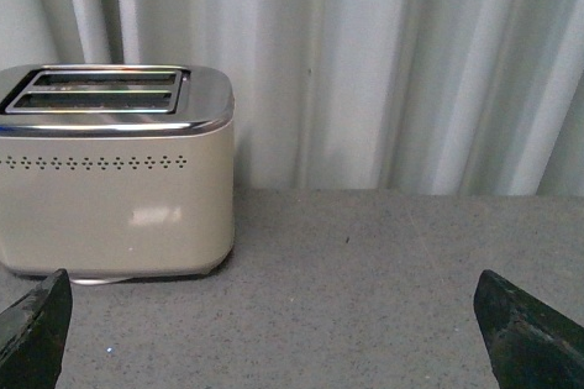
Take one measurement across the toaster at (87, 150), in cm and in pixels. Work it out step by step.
Physical size ≈ 22.1 cm
Endpoints: (86, 280), (88, 66)
Size in pixels = √((88 - 86)² + (280 - 66)²) = 214 px
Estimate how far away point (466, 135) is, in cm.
61.5
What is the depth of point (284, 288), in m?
0.494
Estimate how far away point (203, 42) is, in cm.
61.4
